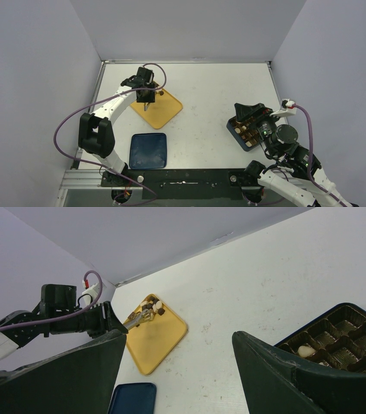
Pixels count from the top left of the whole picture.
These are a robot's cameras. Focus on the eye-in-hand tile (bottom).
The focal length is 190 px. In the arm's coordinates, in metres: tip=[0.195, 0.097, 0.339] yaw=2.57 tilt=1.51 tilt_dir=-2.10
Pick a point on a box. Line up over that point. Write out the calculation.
Box: at (340, 336)
Spot straight below the gripper: (272, 399)
Gap right in the picture: about 0.151 m
Gap up in the picture: about 0.085 m
Picture right, in the arm's axes = (cos(yaw), sin(yaw)) = (cos(2.57), sin(2.57)) = (-0.841, 0.541)
Picture up, in the arm's axes = (-sin(yaw), cos(yaw)) = (-0.541, -0.841)
Move = gap right * picture right + gap up * picture up = 0.151 * (-0.841, 0.541) + 0.085 * (-0.541, -0.841) = (-0.173, 0.010) m
New position = tip + move = (0.195, 0.097) + (-0.173, 0.010) = (0.022, 0.107) m
Distance to move = sqrt((-0.173)^2 + 0.010^2) = 0.173 m
Already lined up (within 0.02 m)? 0.173 >= 0.02, so no
